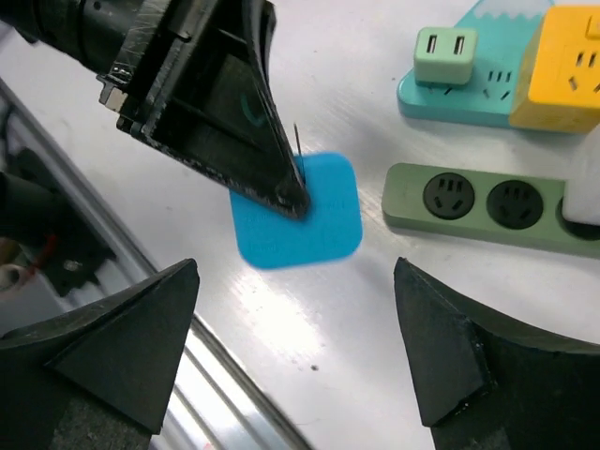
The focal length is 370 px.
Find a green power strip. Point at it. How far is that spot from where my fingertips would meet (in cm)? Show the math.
Where the fingertips would meet: pixel (294, 269), depth ≈ 14.9 cm
Green power strip: pixel (545, 230), depth ≈ 25.2 cm
Forward = object depth - fingertip depth = 25.2 - 14.9 = 10.3 cm
Right of the fingertips ≈ 16.9 cm
Down from the fingertips ≈ -1.4 cm
Straight-line distance = √(forward² + right² + down²) = √(10.3² + 16.9² + (-1.4)²) = 19.8 cm
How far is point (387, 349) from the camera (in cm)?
28.8
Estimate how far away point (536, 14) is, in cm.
27.4
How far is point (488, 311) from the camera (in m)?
0.09
